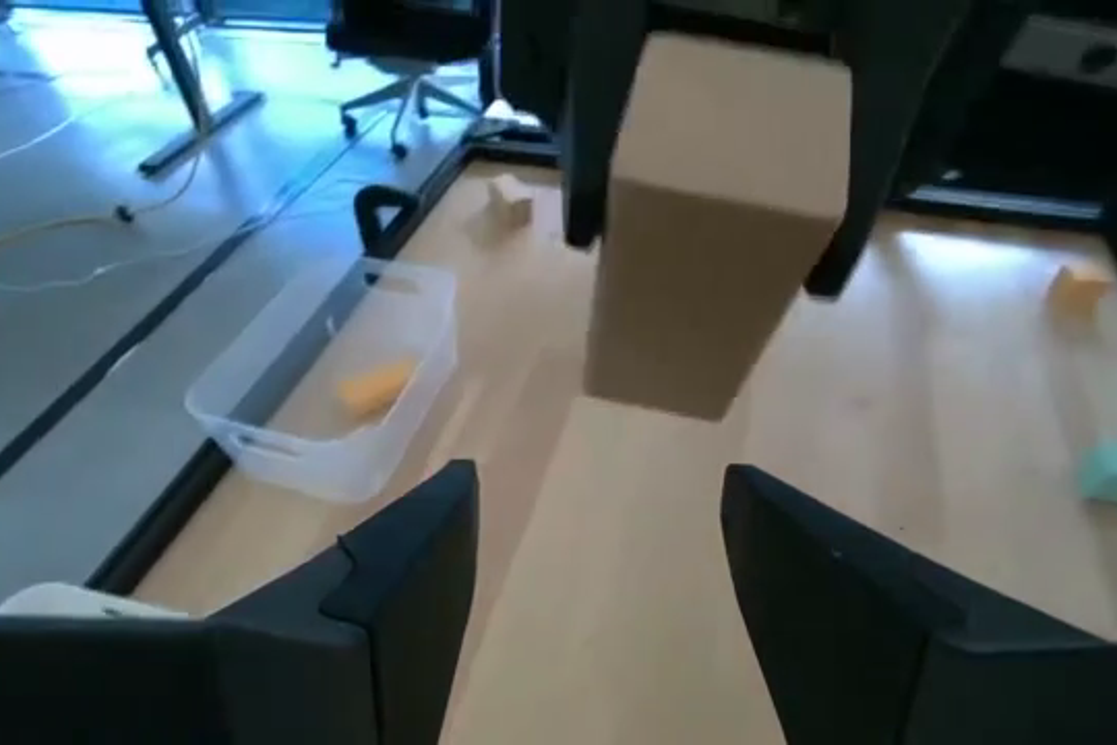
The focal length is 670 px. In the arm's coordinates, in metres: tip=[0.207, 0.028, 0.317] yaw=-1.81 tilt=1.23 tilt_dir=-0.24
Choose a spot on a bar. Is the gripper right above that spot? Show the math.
Bar: at (714, 228)
Where the gripper would land: below the picture
Gap right in the picture ≈ 0.014 m
Gap up in the picture ≈ 0.012 m
Picture right, in the arm's axes = (cos(yaw), sin(yaw)) = (cos(-1.81), sin(-1.81)) = (-0.237, -0.972)
Picture up, in the arm's axes = (-sin(yaw), cos(yaw)) = (0.972, -0.237)
Move = gap right * picture right + gap up * picture up = 0.014 * (-0.237, -0.972) + 0.012 * (0.972, -0.237) = (0.008, -0.016) m
Target = tip + move = (0.207, 0.028) + (0.008, -0.016) = (0.215, 0.012) m
Distance to move = sqrt(0.008^2 + (-0.016)^2) = 0.018 m
Lined up (within 0.02 m)? 0.018 < 0.02, so yes
